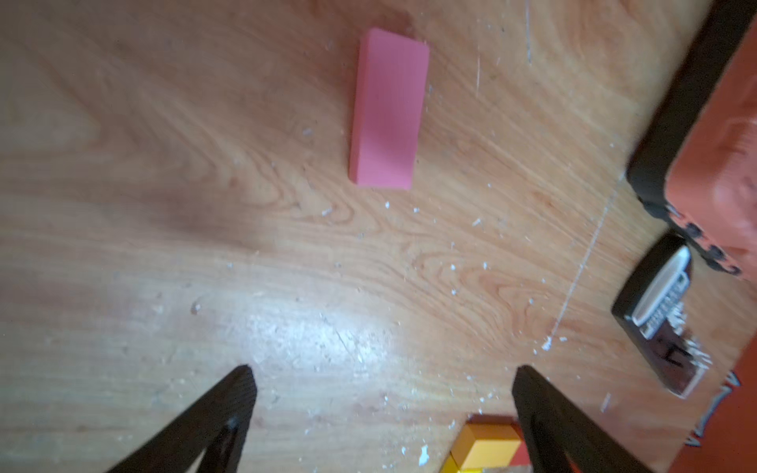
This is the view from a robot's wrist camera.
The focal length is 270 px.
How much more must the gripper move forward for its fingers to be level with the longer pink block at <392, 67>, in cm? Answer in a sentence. Looking down the gripper's axis, the fingertips are behind the longer pink block at <392, 67> by 6.9 cm.
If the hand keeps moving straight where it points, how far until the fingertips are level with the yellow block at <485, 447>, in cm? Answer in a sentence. For the fingertips to be even with the yellow block at <485, 447>, the arm must advance 5.8 cm.
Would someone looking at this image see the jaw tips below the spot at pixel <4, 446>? No.
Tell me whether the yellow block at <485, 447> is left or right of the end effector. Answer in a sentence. Relative to the gripper, the yellow block at <485, 447> is on the right.
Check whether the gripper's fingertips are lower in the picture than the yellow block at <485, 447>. No.
